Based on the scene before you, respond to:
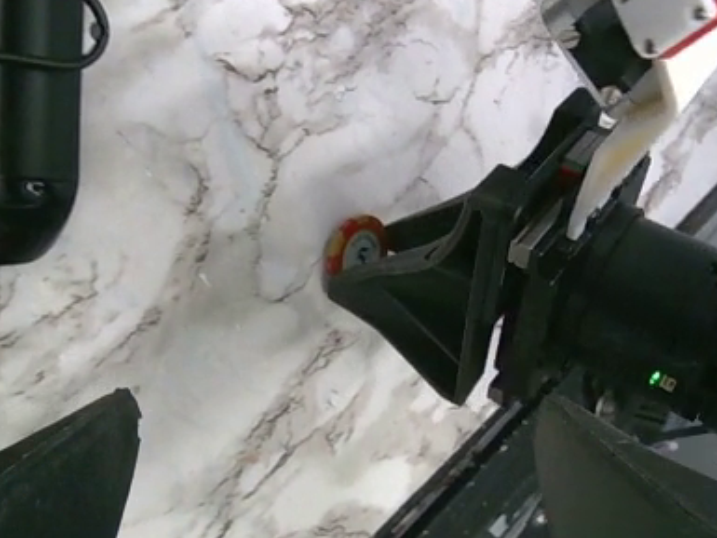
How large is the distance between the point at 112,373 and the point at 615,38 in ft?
0.644

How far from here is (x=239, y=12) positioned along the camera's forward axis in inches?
11.15

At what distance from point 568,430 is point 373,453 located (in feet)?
0.834

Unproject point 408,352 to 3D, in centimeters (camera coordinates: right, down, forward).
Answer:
(2.1, 3.5, 30.1)

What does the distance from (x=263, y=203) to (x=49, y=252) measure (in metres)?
0.089

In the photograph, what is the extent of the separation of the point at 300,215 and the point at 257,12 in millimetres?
82

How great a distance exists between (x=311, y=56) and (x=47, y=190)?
13.3cm

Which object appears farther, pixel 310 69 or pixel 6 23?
pixel 310 69

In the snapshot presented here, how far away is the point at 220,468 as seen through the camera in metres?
0.301

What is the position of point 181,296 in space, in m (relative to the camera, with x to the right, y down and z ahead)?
(-0.067, 0.011, 0.279)

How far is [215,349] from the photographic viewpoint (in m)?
0.292

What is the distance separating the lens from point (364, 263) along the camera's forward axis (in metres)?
0.337

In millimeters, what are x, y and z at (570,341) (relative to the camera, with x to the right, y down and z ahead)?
(72, 25, 244)

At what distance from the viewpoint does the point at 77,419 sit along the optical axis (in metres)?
0.126

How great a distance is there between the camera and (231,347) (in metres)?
0.298

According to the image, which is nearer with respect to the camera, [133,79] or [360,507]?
[133,79]

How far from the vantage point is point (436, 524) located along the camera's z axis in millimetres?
417

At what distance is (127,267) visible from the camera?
0.859 feet

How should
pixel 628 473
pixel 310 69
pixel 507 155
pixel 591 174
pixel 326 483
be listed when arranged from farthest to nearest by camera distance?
pixel 507 155 → pixel 326 483 → pixel 310 69 → pixel 591 174 → pixel 628 473

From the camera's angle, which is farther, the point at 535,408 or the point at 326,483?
the point at 535,408

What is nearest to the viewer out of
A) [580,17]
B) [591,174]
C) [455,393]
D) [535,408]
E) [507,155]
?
[580,17]

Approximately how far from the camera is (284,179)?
0.308 m

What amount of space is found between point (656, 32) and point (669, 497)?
13.8 centimetres
